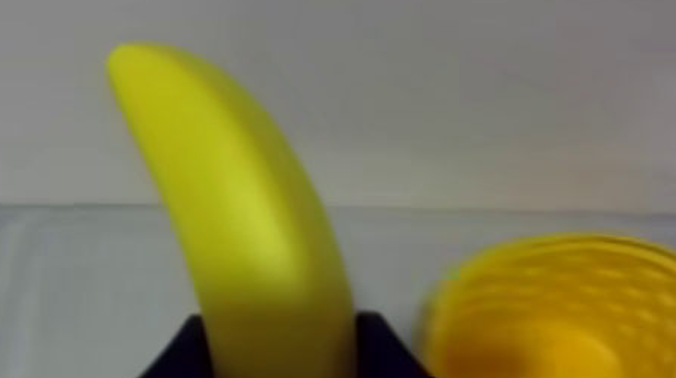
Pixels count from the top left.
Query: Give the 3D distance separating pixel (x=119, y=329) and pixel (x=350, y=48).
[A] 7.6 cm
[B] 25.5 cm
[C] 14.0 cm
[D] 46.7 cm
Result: [B]
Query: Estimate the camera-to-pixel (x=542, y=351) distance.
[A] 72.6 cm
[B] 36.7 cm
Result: [B]
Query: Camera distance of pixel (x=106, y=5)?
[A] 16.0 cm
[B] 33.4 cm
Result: [B]
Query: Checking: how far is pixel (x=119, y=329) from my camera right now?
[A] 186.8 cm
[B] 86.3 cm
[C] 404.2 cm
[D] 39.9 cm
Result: [D]
